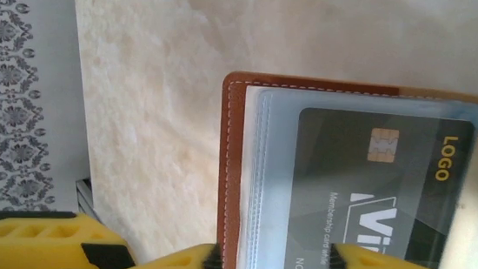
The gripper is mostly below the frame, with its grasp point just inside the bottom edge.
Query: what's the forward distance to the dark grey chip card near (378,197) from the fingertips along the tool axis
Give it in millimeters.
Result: 19mm
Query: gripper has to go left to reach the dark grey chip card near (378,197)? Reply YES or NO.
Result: NO
